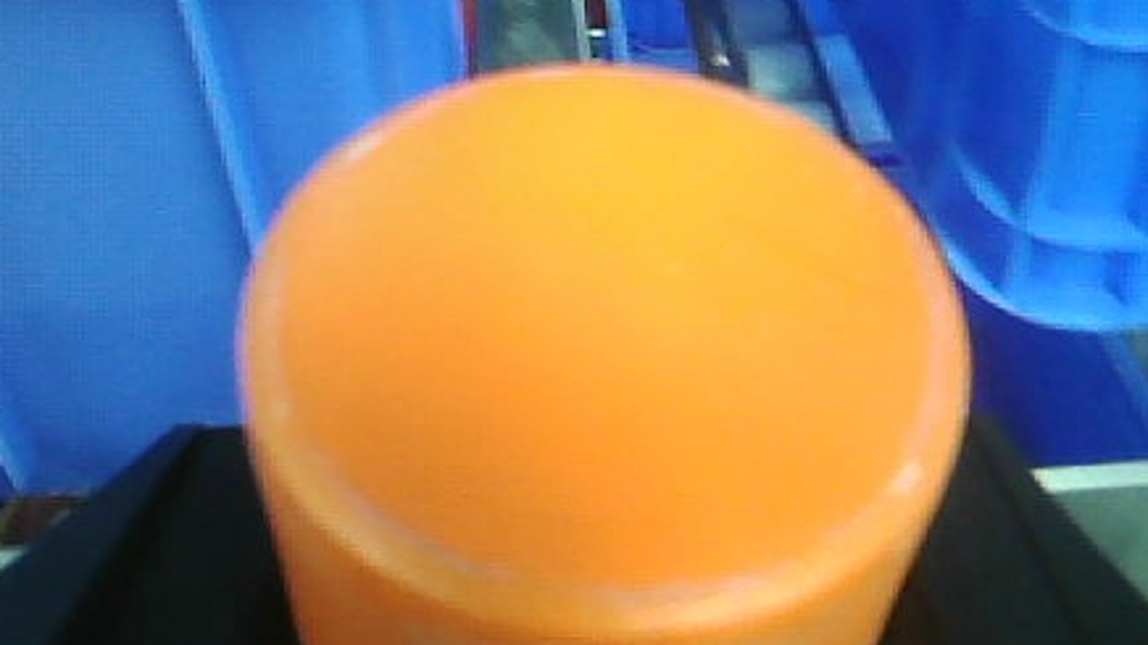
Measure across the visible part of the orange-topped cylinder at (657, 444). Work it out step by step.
Actual span ≈ 4.1 cm
Edge pixels: (254, 444), (957, 444)
Span in the image = 957 - 254 = 703 px
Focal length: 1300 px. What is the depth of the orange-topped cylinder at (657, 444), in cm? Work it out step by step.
Depth = focal length × actual span / span in the image = 1300 × 4.1 / 703 = 7.6 cm
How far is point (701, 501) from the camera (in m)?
0.071
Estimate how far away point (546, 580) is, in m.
0.069
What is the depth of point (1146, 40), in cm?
28.5
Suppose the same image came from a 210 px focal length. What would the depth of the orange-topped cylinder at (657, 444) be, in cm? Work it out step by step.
Depth = focal length × actual span / span in the image = 210 × 4.1 / 703 = 1.2 cm
